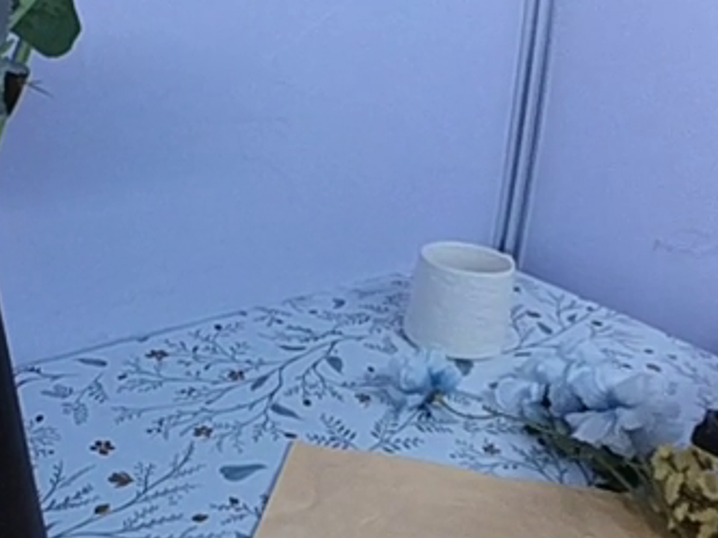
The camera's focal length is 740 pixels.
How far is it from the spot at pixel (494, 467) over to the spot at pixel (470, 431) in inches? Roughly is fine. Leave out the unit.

2

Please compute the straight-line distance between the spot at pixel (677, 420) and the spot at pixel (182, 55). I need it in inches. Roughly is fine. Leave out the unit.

19

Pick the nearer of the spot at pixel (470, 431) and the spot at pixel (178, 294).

spot at pixel (470, 431)

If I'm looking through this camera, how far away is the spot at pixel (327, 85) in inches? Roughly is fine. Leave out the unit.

28

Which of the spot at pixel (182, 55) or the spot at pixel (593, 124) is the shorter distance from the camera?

spot at pixel (182, 55)

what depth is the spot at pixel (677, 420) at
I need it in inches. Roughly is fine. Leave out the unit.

19

